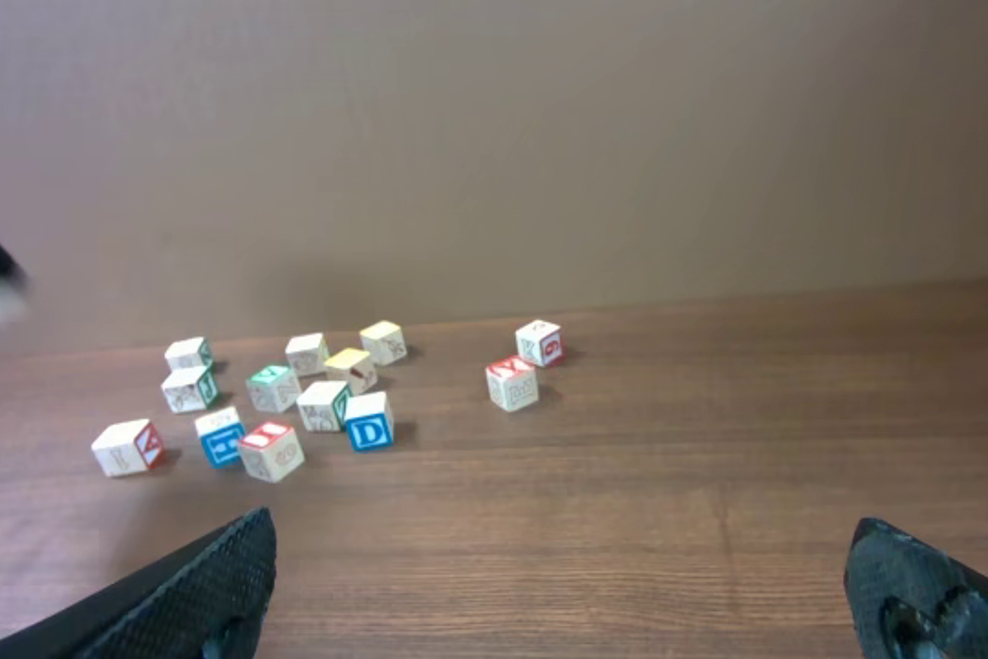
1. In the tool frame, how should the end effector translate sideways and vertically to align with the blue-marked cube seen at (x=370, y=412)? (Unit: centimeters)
14.3 cm to the left and 16.7 cm down.
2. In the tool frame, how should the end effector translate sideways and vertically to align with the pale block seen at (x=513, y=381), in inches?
1.6 in to the left and 6.3 in down.
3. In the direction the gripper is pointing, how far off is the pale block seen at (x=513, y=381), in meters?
0.334 m.
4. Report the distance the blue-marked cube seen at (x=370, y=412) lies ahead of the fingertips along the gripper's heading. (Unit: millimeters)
298 mm.
